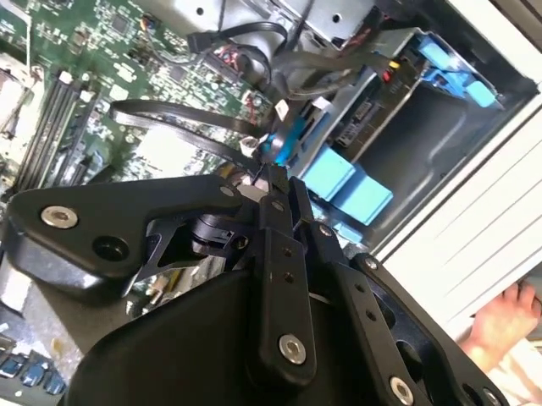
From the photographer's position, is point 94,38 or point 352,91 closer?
point 352,91

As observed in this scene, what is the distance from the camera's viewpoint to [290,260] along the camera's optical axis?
0.09 m

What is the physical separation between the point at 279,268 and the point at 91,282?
42mm

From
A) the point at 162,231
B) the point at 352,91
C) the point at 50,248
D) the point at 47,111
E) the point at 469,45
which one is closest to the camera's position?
the point at 50,248

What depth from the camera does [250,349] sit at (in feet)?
0.21

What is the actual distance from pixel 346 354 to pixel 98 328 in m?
0.05

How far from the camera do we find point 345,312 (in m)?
0.08

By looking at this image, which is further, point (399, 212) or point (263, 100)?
point (263, 100)

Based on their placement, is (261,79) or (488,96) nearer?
(488,96)

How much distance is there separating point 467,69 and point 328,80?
3.31 inches

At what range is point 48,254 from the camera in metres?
0.06

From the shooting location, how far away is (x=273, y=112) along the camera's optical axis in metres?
0.28

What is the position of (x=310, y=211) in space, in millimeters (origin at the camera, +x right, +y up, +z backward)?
(16, -4, -135)

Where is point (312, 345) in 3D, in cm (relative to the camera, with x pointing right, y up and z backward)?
(0.8, -2.9, -6.7)

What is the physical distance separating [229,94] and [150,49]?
77 millimetres

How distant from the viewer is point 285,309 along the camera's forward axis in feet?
0.24

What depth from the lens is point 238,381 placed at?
0.06 m

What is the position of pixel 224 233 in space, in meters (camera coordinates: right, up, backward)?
(-0.014, -0.010, -0.106)

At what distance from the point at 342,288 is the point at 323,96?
6.69 inches

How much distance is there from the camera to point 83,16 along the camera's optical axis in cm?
27.8

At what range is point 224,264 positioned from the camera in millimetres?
110

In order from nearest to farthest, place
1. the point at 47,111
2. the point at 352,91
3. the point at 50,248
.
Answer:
the point at 50,248 → the point at 352,91 → the point at 47,111

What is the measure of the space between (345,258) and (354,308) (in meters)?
0.03
